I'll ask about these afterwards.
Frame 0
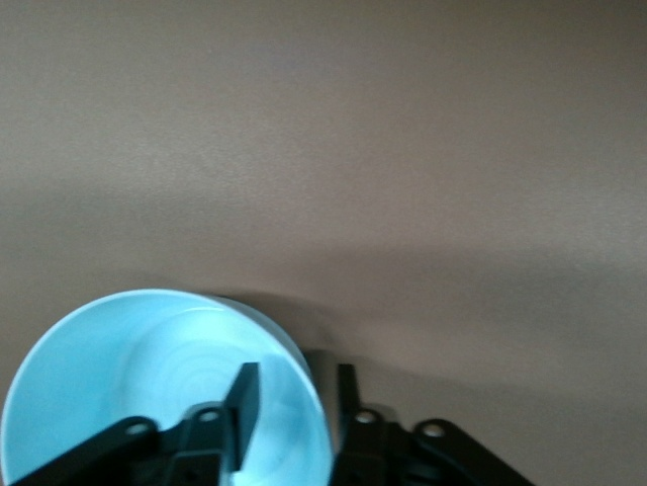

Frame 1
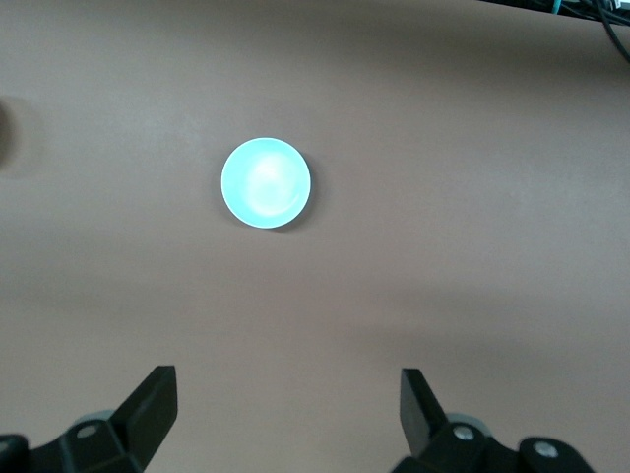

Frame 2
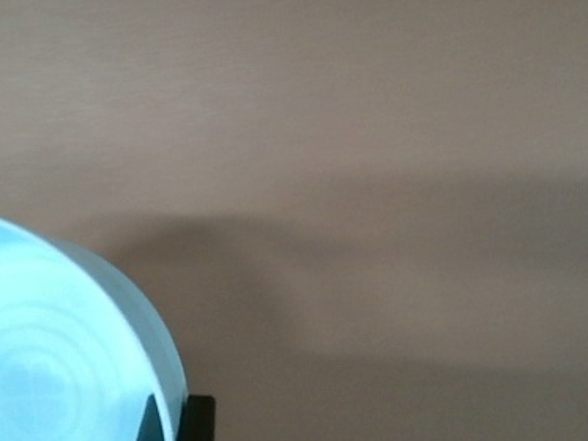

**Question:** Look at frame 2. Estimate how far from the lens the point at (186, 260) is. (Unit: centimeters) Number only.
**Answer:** 22.6

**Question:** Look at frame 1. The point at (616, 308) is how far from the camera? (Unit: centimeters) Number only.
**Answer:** 56.4

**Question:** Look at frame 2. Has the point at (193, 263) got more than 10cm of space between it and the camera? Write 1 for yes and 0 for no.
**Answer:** 1

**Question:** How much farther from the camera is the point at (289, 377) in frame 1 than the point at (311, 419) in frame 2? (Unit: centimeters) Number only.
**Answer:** 35.4

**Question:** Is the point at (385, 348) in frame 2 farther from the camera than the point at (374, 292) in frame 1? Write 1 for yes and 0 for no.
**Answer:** 0

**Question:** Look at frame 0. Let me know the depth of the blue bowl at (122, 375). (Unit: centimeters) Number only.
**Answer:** 17.3

